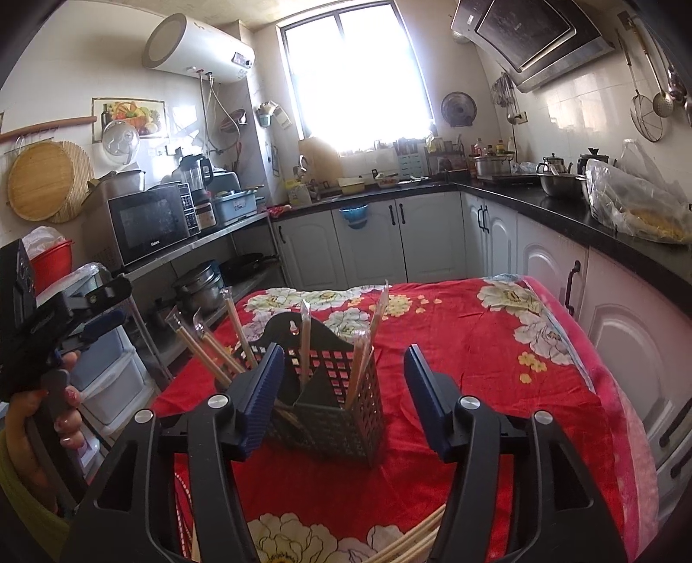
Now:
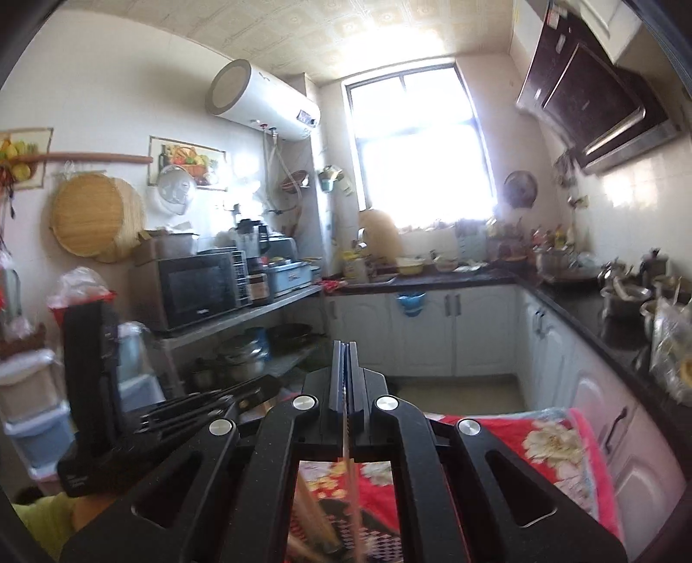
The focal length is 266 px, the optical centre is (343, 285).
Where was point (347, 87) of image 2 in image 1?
[281, 29]
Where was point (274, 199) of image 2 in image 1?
[214, 140]
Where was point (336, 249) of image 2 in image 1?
[279, 180]
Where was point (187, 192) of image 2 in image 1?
[131, 141]
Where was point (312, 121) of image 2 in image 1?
[247, 62]
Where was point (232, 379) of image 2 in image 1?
[191, 311]
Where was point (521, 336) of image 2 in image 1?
[469, 239]
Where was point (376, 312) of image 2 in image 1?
[323, 229]
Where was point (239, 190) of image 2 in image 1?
[179, 135]
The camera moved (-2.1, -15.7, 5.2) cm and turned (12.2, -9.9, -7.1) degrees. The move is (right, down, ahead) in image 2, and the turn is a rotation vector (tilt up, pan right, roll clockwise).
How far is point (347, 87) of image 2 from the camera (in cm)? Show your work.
Match in image 1: (281, 29)
Lens distortion: too large to triangulate
Depth ≈ 213.5 cm
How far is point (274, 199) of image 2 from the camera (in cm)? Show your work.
Match in image 1: (214, 140)
Lens distortion: too large to triangulate
Depth ≈ 192.5 cm
